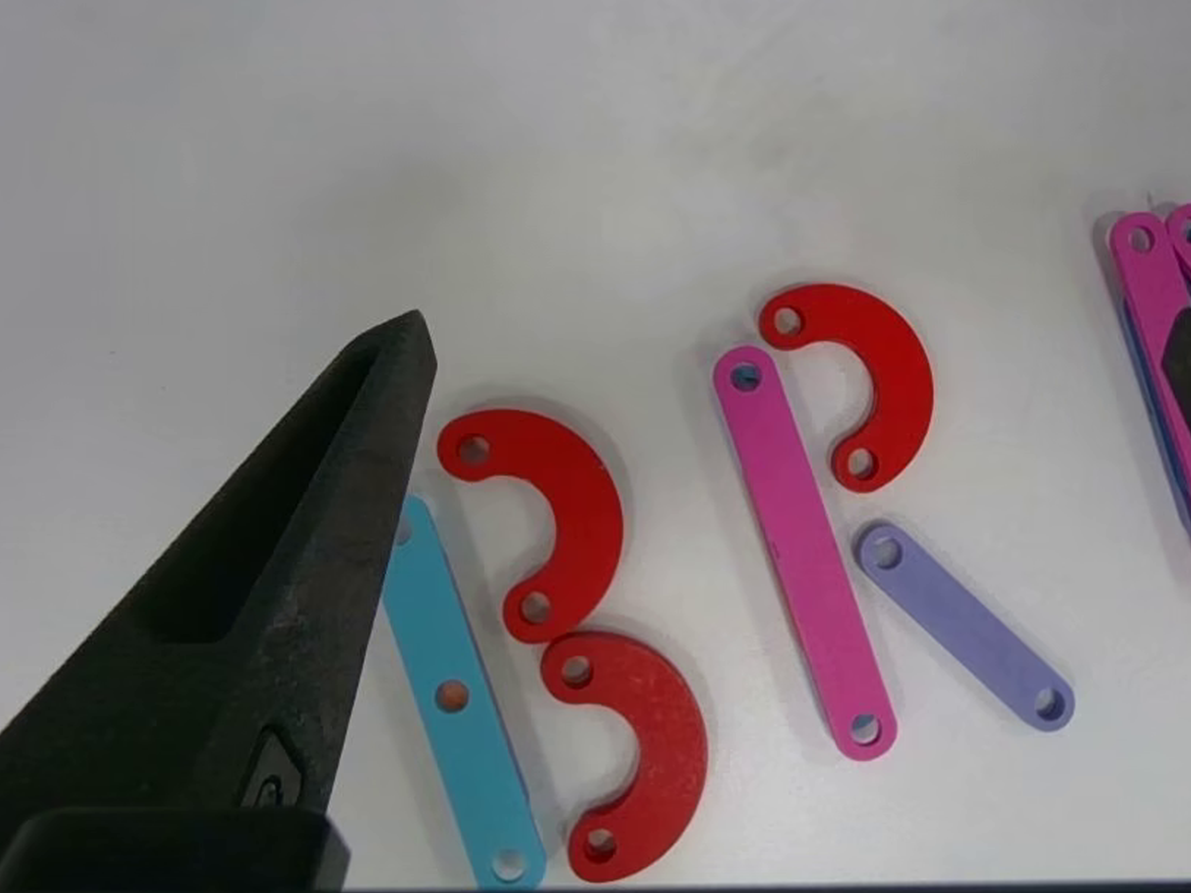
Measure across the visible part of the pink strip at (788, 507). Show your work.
True size ≈ 13.1 cm
Endpoints: (735, 348), (873, 757)
Size in pixels = √((873 − 735)² + (757 − 348)²) = 432 px
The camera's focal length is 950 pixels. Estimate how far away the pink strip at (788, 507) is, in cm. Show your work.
Depth = focal length × true size ÷ size in pixels = 950 × 13.1 ÷ 432 = 28.8 cm
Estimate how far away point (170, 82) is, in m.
0.291
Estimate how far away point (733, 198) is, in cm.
30.8
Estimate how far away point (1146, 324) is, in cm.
30.9
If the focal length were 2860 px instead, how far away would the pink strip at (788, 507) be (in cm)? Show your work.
Depth = focal length × true size ÷ size in pixels = 2860 × 13.1 ÷ 432 = 86.7 cm
